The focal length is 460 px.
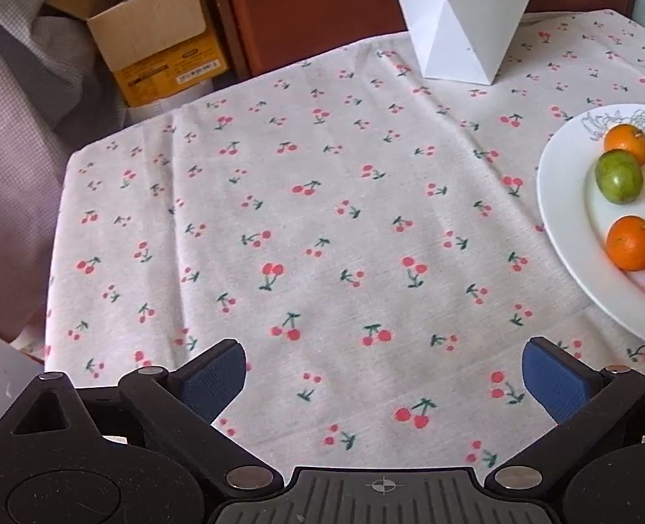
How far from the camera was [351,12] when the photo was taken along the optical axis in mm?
339

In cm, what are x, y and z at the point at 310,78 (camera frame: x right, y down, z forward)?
(-1.3, -14.7, 35.1)

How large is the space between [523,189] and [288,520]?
24.2cm

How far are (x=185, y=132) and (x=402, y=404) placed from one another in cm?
25.4

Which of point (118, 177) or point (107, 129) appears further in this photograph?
point (107, 129)

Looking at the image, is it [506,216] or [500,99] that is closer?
[506,216]

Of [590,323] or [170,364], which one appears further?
[170,364]

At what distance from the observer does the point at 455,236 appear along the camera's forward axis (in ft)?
0.78

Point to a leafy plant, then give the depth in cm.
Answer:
(461,22), 26.7 cm

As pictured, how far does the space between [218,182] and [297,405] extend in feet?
0.52

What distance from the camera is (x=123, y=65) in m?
0.42

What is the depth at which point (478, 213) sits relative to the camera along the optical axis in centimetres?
24.4

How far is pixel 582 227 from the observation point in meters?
0.21

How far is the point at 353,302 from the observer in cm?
22.7

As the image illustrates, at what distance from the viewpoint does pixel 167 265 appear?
0.848 feet

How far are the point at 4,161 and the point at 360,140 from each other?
35.6 centimetres

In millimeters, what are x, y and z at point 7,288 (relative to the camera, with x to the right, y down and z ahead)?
(-373, 37, 446)

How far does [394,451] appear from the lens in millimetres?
180
